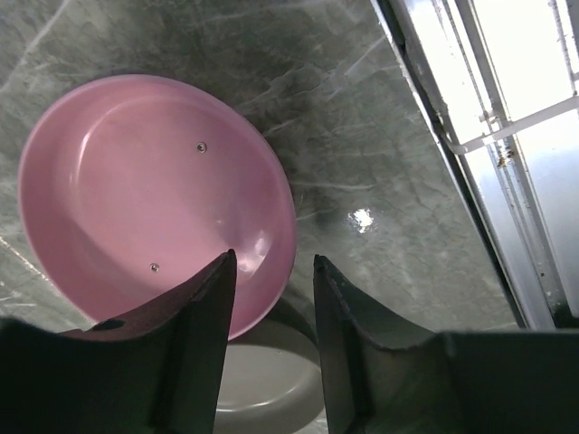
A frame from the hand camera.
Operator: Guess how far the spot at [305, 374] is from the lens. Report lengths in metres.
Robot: Around 0.217 m.
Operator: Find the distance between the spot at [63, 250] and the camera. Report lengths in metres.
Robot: Roughly 0.155 m.
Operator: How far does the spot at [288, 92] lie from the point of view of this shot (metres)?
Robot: About 0.136 m.
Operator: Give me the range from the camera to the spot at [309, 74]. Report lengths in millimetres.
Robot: The camera is 131 mm from the spot at [309, 74].
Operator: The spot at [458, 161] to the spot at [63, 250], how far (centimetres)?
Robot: Roughly 17.2 cm.
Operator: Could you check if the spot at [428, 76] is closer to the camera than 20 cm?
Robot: Yep.
